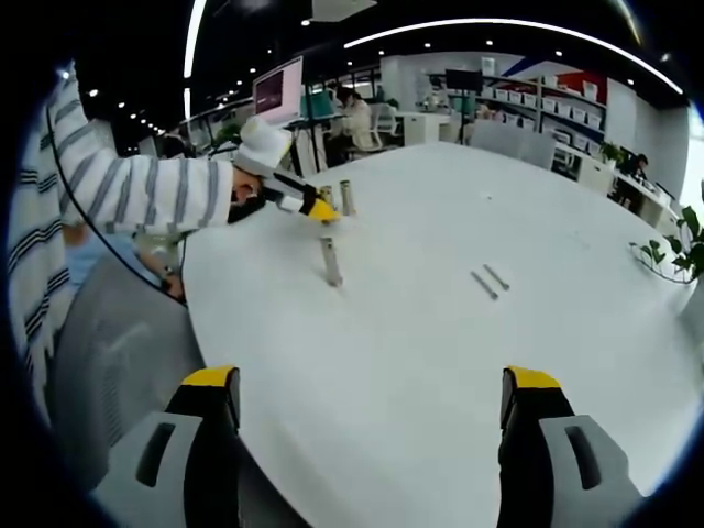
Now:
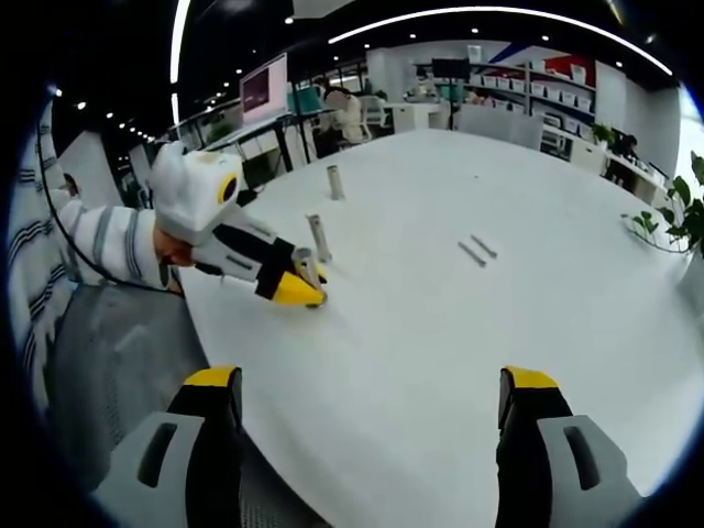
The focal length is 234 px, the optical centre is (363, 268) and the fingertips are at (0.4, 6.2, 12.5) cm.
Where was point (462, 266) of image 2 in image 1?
[474, 297]
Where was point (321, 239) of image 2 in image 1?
[332, 262]
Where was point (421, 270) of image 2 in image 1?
[433, 299]
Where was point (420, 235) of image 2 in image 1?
[432, 261]
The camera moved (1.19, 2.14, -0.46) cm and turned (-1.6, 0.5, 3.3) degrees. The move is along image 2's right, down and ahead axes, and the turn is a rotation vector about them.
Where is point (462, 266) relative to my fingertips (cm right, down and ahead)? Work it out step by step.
In image 1: (474, 297)
Lens distortion: too large to triangulate
Estimated depth ≈ 25.9 cm
Right of the camera ≈ 11.7 cm
Down from the camera ≈ -0.2 cm
Offset = (right, down, depth) - fingertips = (11.7, -0.2, 25.9) - (0.4, 6.2, 12.5) = (11.3, -6.4, 13.4) cm
Between the fingers? no
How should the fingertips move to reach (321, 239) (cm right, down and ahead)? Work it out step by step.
In image 1: (332, 262)
Lens distortion: small
Without the rotation = (332, 262) rotated by (1.6, -0.5, -3.3) degrees = (329, 257)
Parallax in y = 257 - 239 = 18 px
Pixels from centre = 257 - 268 = -11 px
Depth = (focal length · move down - pixels from centre · move ahead) / parallax = (234 · 2.14 - (-11) · (-0.46)) / 18 = (500.76 - 5.06) / 18 = 495.7 / 18 = 27.5 cm
Right of the camera = (x - centre x) · depth / focal length = (321 - 363) · 27.5 / 234 = -4.9 cm
Down from the camera = (y - centre y) · depth / focal length = (239 - 268) · 27.5 / 234 = -3.4 cm
Offset = (right, down, depth) - fingertips = (-4.9, -3.4, 27.5) - (0.4, 6.2, 12.5) = (-5.3, -9.6, 15.0) cm
Between the fingers? no
